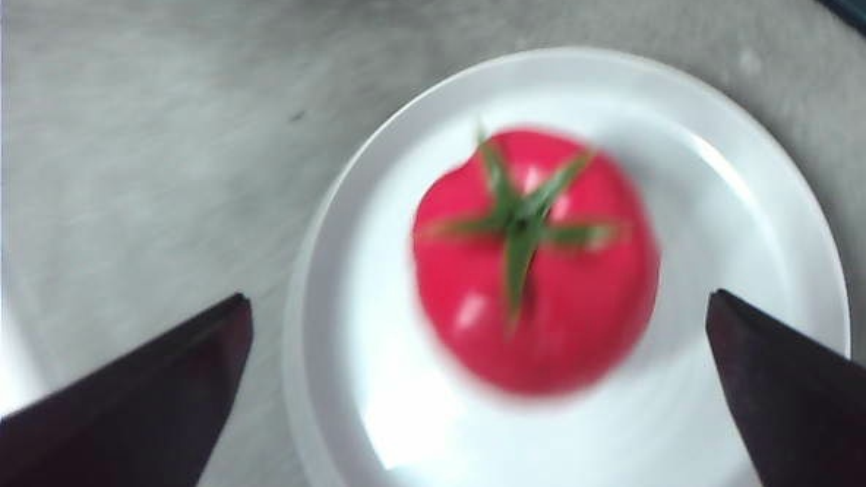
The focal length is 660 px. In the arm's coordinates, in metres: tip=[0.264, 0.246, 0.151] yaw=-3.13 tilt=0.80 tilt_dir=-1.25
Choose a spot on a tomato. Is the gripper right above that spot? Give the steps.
Tomato: pixel (534, 261)
Where the gripper would land: (548, 346)
Error right in the image ≈ -0.003 m
Error up in the image ≈ 0.022 m
Image right, in the arm's axes = (cos(yaw), sin(yaw)) = (cos(-3.13), sin(-3.13)) = (-1.000, -0.012)
Image up, in the arm's axes = (-sin(yaw), cos(yaw)) = (0.012, -1.000)
Move = error right · image right + error up · image up = -0.003 · (-1.000, -0.012) + 0.022 · (0.012, -1.000) = (0.003, -0.022) m
Goal = tip + move = (0.264, 0.246) + (0.003, -0.022) = (0.267, 0.224) m
Length of the move = √(0.003² + (-0.022)²) = 0.022 m
Lined up (within 0.02 m)? 0.022 ≥ 0.02, so no
